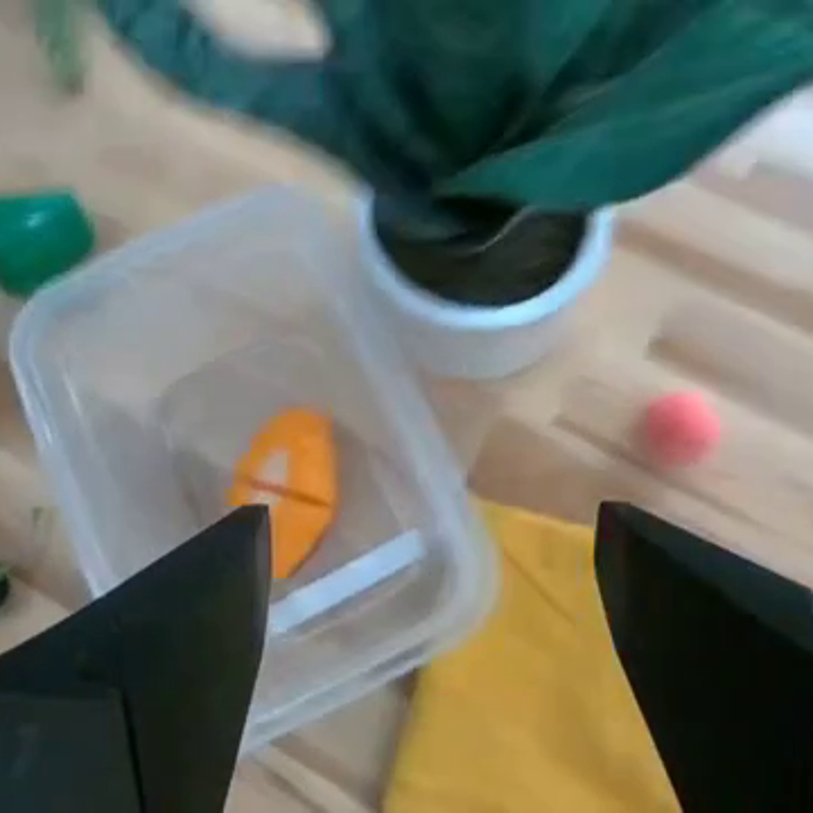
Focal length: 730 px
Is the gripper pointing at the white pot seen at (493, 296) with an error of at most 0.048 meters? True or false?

True

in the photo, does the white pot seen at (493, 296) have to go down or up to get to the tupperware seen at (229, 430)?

Down

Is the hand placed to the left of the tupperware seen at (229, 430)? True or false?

False

